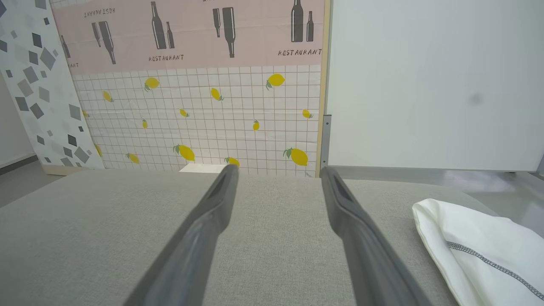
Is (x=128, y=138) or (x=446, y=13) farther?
(x=128, y=138)

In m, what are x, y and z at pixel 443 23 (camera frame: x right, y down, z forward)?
(0.691, -0.524, 0.822)

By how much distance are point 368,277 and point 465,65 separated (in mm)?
1205

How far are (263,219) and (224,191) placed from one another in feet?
0.927

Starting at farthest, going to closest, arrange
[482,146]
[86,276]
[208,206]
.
[482,146] → [86,276] → [208,206]

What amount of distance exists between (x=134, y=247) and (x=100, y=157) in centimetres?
120.8

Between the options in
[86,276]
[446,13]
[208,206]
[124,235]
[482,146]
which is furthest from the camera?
[482,146]

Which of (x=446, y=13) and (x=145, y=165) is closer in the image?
(x=446, y=13)

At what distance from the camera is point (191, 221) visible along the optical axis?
0.076 metres

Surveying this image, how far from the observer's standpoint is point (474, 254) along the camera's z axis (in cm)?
24.4

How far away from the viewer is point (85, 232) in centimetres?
34.1

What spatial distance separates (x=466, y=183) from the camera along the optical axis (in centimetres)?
108.3

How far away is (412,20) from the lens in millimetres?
832

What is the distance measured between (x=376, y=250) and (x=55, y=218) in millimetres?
550

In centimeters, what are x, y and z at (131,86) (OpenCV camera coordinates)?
(-68.0, -31.8, 99.6)

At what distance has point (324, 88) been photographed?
0.867 metres

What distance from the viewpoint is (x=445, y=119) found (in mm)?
966

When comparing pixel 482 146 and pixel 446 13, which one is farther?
pixel 482 146

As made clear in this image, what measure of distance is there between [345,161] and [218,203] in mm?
1114

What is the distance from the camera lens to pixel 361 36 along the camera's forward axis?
88.2 cm

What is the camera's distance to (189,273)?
6.2cm

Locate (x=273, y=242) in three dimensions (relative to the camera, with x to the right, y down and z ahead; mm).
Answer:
(1, 133, 311)

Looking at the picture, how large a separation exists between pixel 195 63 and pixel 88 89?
2.027 feet
